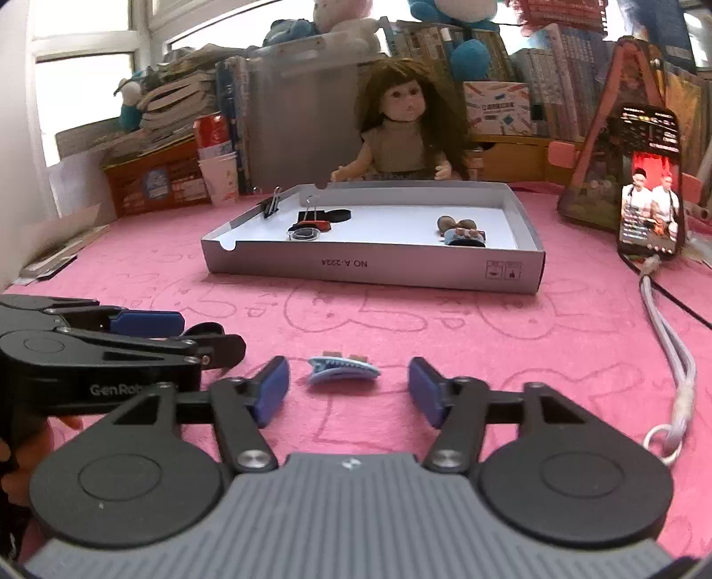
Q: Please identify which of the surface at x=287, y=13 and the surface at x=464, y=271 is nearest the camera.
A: surface at x=464, y=271
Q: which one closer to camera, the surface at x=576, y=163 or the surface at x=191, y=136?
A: surface at x=576, y=163
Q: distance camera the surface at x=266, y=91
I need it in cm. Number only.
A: 55.1
